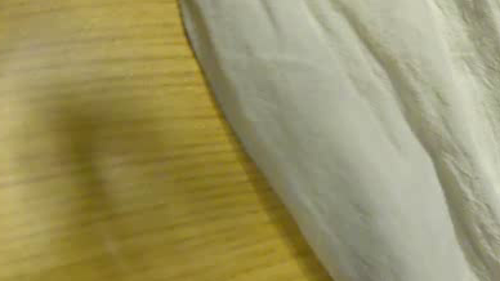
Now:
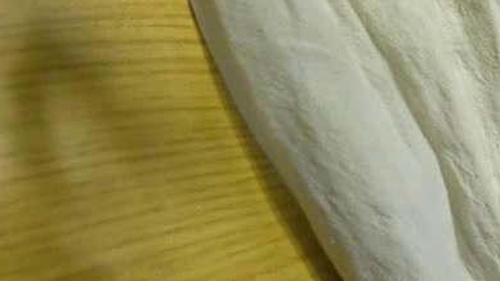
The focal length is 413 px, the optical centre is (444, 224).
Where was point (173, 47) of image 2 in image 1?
[180, 62]
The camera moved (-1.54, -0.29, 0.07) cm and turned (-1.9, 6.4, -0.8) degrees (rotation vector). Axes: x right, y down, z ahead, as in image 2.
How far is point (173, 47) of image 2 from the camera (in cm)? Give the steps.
In image 1: (180, 62)
Lens distortion: too large to triangulate
Depth ≈ 7.6 cm
